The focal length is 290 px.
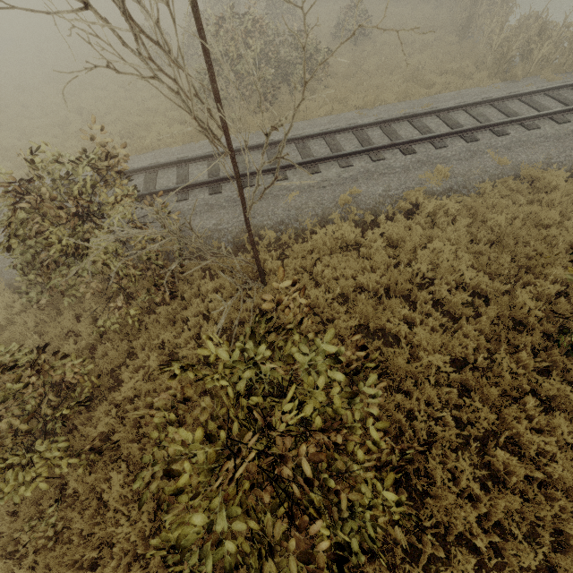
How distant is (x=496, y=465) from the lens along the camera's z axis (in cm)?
461

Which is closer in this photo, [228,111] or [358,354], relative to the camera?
[358,354]

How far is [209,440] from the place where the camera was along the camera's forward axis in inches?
106

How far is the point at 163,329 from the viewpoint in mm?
6633

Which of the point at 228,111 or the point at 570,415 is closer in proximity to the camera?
the point at 570,415

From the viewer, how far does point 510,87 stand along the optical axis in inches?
446

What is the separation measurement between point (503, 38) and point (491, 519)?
17.9m

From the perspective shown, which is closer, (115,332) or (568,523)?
(568,523)

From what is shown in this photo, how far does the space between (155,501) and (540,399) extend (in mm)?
6932

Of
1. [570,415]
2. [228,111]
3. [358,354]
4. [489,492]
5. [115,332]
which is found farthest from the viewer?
[228,111]

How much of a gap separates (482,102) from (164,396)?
13403 millimetres

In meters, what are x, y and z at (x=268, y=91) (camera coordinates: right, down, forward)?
(-0.75, -7.95, 11.70)

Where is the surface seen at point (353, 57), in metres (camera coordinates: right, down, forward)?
(3.61, -12.38, 15.50)

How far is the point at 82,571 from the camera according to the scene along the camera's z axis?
4.38 meters

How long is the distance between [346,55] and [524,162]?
11.3 m

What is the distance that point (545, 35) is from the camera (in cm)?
1214

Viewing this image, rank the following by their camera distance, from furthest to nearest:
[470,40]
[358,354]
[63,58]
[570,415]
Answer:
[63,58], [470,40], [570,415], [358,354]

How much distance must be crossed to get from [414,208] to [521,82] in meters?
8.85

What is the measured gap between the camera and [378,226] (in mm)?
8164

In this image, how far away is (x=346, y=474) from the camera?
2.90m

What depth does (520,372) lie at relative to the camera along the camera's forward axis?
5.22 meters

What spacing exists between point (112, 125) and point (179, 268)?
36.8 ft

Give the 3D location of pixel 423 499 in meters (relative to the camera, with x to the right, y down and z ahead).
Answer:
(2.20, 3.43, 4.62)
